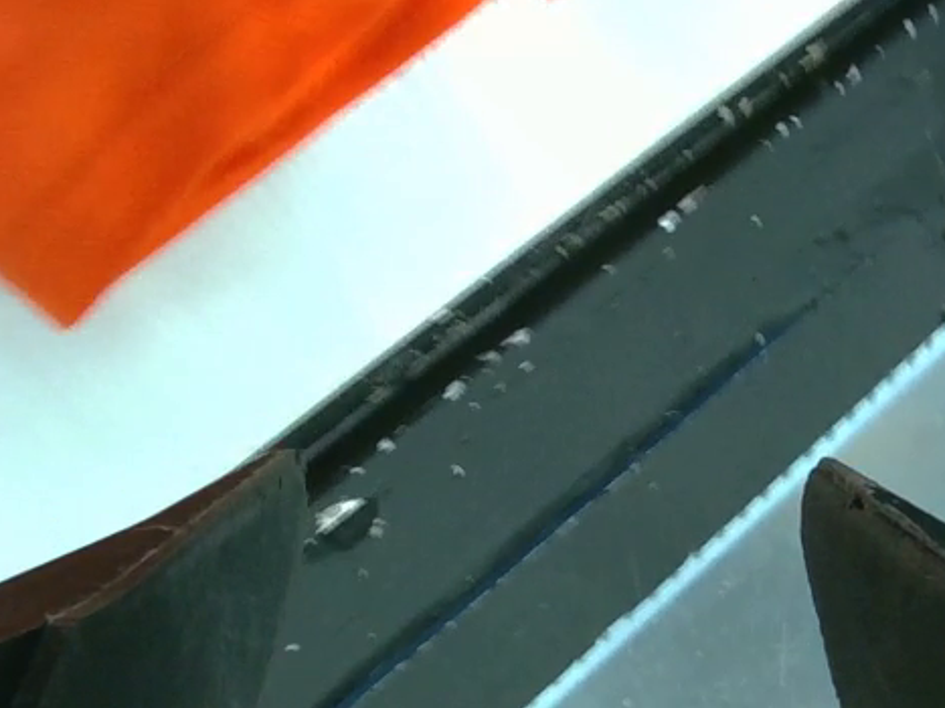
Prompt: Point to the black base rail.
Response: 646,409

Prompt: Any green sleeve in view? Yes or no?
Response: no

